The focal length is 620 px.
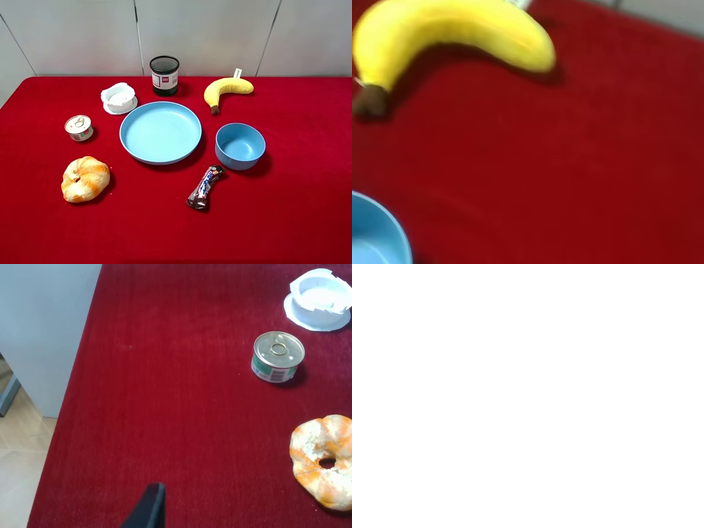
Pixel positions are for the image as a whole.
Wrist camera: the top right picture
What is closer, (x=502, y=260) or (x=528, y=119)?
(x=502, y=260)

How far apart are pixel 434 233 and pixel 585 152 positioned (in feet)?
0.476

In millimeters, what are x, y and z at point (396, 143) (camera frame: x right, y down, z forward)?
(-106, 9, 505)

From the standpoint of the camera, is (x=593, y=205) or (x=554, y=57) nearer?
(x=593, y=205)

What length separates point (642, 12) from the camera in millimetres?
616

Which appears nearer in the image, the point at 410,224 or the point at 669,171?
the point at 410,224

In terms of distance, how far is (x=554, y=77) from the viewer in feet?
1.839

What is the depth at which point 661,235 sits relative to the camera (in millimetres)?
500

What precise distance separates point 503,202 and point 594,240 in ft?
0.258

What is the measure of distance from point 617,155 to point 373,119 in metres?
0.206

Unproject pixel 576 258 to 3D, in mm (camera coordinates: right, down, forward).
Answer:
(37, 99, 479)

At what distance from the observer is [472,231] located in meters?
0.478

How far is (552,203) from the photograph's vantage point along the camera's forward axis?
499 millimetres

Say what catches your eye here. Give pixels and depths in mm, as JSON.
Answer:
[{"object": "red desktop", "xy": [643, 206], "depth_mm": 510}]

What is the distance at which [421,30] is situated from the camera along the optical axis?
1.705ft

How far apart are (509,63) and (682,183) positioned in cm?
18.4

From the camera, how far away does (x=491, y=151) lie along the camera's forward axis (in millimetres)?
514

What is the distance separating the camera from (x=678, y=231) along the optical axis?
503 mm
